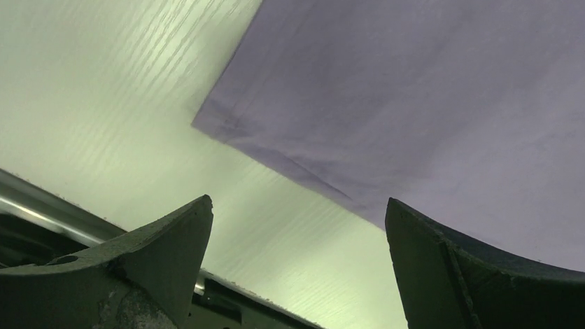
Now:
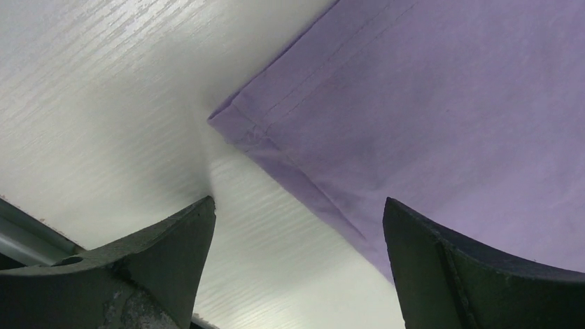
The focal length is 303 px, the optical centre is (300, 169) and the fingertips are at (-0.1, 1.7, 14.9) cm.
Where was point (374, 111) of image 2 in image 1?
[318, 89]
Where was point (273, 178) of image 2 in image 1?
[254, 158]
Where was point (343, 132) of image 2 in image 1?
[298, 112]
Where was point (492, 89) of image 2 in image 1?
[419, 47]
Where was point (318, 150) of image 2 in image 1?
[282, 130]
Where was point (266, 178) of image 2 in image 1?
[248, 159]
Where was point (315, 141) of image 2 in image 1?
[277, 123]
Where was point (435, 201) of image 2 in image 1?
[405, 154]
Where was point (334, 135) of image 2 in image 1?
[291, 115]
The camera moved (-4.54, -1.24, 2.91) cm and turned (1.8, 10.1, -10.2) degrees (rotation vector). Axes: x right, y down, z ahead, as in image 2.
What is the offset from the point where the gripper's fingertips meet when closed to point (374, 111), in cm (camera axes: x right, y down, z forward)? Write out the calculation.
In image 1: (318, 89)
Lens distortion: small
With the camera's turn undone = (318, 89) rotated by (-1.8, -10.1, 10.2) degrees = (278, 99)
Parallax in x = 278 - 374 = -96 px
Pixels from centre = 278 - 300 = -22 px
Depth = (focal length * move right - pixels from centre * move ahead) / parallax = (303 * (-4.54) - (-22) * 2.91) / (-96) = (-1375.62 - (-64.02)) / (-96) = -1311.6 / (-96) = 13.7 cm
Right of the camera = (x - centre x) * depth / focal length = (374 - 300) * 13.7 / 303 = 3.3 cm
Down from the camera = (y - centre y) * depth / focal length = (111 - 169) * 13.7 / 303 = -2.6 cm
From the fingertips = (right, down, depth) - fingertips = (3.3, -2.6, 13.7) - (-0.1, 1.7, 14.9) = (3.4, -4.3, -1.2) cm
Is that point where the fingertips would close? no
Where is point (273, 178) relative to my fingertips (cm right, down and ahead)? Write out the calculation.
In image 1: (254, 158)
Lens distortion: small
With the camera's turn undone = (254, 158) rotated by (-1.8, -10.1, 10.2) degrees = (200, 154)
Parallax in x = 200 - 273 = -73 px
Pixels from centre = 200 - 300 = -100 px
Depth = (focal length * move right - pixels from centre * move ahead) / parallax = (303 * (-4.54) - (-100) * 2.91) / (-73) = (-1375.62 - (-291)) / (-73) = -1084.62 / (-73) = 14.9 cm
Right of the camera = (x - centre x) * depth / focal length = (273 - 300) * 14.9 / 303 = -1.3 cm
Down from the camera = (y - centre y) * depth / focal length = (178 - 169) * 14.9 / 303 = 0.4 cm
From the fingertips = (right, down, depth) - fingertips = (-1.3, 0.4, 14.9) - (-0.1, 1.7, 14.9) = (-1.2, -1.3, 0.0) cm
Is that point where the fingertips would close? maybe
